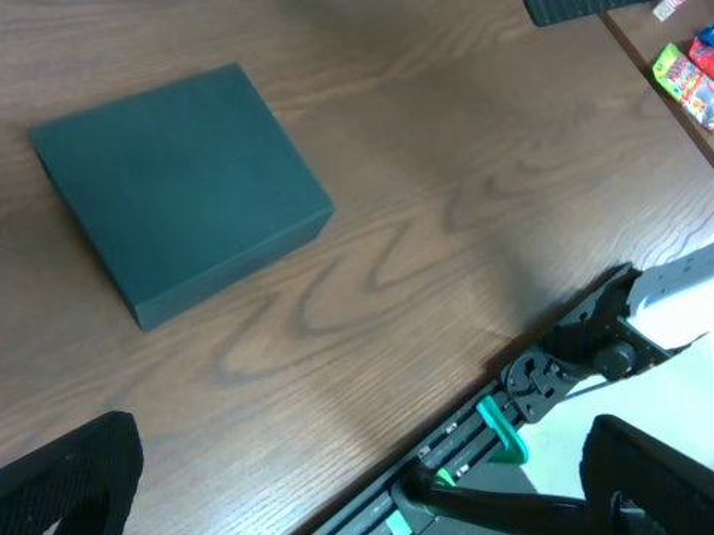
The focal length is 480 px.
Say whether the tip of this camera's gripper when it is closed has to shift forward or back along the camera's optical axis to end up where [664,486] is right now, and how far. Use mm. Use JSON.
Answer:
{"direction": "back", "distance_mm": 25}

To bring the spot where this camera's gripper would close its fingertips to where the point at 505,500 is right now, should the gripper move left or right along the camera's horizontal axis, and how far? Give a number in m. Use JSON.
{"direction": "right", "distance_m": 0.103}

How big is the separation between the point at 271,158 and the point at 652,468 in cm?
43.2

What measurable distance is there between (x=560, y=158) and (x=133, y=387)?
2.138 ft

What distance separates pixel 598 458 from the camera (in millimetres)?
89

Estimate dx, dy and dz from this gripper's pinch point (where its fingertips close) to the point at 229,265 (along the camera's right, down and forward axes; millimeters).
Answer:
(-111, -36, 328)

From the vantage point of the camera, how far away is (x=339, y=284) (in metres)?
0.54

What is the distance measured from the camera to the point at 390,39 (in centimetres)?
69.0

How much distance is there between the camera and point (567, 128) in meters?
0.76

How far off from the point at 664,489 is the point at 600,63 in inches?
37.66

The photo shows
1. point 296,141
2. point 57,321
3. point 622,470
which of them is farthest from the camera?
point 296,141

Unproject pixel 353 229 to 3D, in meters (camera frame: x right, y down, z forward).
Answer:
(-0.004, -0.044, 0.566)

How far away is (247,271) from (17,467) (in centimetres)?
41.3

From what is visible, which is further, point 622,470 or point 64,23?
point 64,23

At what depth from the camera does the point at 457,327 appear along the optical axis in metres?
0.57

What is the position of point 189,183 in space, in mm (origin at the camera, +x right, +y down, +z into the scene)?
(-148, -74, 427)

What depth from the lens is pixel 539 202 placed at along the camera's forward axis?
2.251ft

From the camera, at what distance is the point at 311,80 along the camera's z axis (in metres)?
0.62

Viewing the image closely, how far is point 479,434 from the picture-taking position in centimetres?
51.5

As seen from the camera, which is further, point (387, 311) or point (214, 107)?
point (387, 311)

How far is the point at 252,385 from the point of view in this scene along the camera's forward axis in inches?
18.50

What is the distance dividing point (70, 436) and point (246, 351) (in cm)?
40.8

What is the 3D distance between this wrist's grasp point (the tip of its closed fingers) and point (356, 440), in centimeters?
41.7

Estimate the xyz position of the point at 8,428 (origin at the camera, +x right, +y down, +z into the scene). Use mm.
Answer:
(-286, 132, 392)

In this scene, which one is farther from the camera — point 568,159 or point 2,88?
point 568,159

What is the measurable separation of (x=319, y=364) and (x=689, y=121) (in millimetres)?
838

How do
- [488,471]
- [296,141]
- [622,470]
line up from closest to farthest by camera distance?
[622,470] → [488,471] → [296,141]
